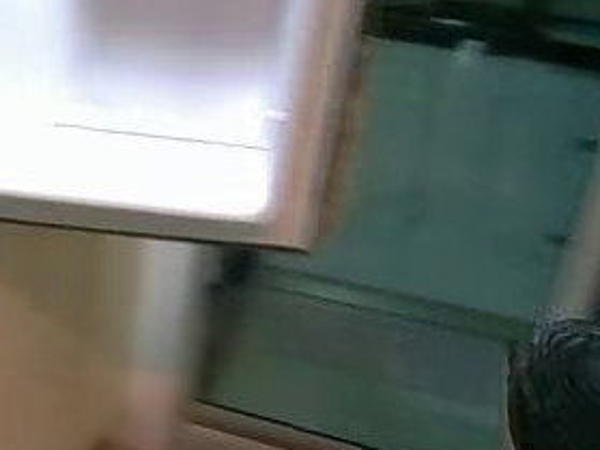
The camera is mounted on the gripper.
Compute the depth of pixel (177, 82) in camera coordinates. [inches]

26.1 inches

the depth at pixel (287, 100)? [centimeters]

64.7 centimeters

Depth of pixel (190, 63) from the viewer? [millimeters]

660 millimeters

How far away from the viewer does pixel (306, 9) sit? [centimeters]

62.8 centimeters

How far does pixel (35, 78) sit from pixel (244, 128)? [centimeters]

16.6 centimeters

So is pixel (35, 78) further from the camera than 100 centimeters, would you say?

no

